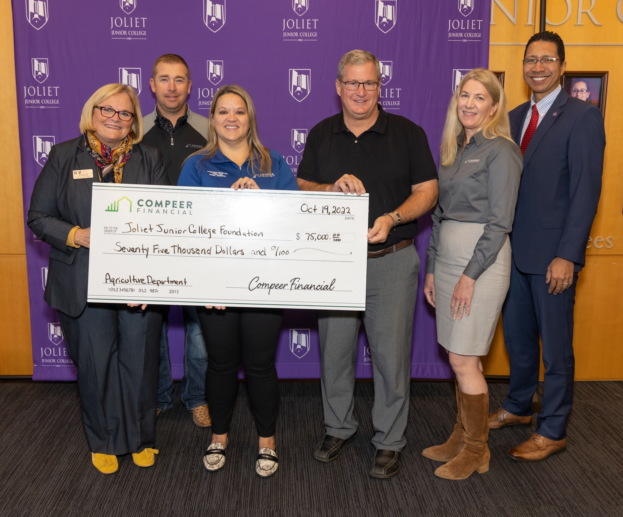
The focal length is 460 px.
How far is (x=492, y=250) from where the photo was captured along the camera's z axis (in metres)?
2.06

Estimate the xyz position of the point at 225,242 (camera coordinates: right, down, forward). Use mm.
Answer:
(-388, -73, 2082)

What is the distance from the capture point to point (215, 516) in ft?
6.72

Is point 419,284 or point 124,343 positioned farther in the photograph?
point 419,284

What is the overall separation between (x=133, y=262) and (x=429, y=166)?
1474 millimetres

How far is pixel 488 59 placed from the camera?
3.23 metres

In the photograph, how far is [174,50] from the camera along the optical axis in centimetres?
315

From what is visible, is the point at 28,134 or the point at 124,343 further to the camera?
the point at 28,134

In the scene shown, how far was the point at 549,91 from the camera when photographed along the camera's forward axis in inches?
97.8

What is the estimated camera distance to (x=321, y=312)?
7.99ft

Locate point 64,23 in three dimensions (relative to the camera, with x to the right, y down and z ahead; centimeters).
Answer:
(-166, -157, 309)

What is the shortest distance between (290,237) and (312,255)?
127 mm

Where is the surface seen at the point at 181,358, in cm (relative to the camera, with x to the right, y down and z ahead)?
(-98, 75, 348)

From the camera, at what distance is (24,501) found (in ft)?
7.04

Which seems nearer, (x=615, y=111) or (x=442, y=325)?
(x=442, y=325)

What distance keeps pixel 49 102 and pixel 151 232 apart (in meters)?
1.80

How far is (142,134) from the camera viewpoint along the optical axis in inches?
88.9

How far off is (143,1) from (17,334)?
2.59 meters

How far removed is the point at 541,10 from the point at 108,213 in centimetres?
292

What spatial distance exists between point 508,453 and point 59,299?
2469 mm

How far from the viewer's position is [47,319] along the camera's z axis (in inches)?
133
